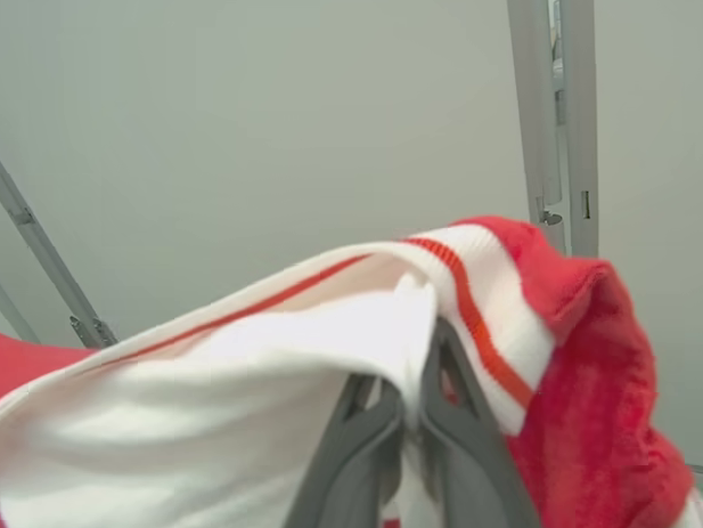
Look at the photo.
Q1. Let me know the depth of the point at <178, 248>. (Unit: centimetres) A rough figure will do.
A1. It's roughly 82 cm from the lens.

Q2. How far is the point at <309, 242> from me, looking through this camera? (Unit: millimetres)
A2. It's roughly 696 mm from the lens.

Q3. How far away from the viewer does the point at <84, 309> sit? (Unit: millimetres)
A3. Roughly 1035 mm.

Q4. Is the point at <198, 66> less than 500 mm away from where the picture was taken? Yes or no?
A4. No

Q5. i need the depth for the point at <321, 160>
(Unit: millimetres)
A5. I'd say 620 mm.

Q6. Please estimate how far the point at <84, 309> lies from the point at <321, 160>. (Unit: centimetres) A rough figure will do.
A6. About 64 cm, straight-line.

